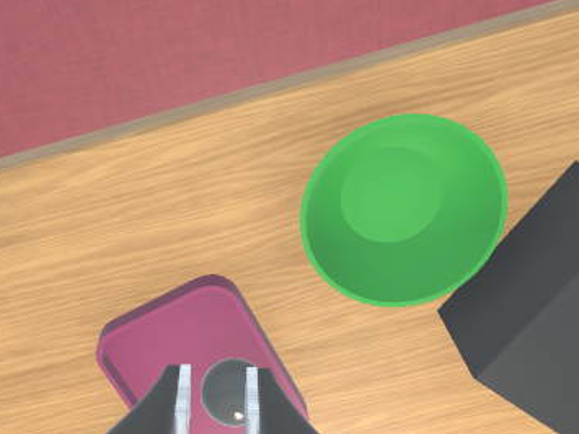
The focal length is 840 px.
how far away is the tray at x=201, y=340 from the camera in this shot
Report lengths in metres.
0.494

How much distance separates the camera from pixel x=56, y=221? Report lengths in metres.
0.461

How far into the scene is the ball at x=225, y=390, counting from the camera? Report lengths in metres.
0.467

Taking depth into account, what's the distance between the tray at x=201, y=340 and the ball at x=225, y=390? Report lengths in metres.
0.040

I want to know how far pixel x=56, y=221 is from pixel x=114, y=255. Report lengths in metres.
0.038

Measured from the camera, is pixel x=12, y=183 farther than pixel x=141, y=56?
no

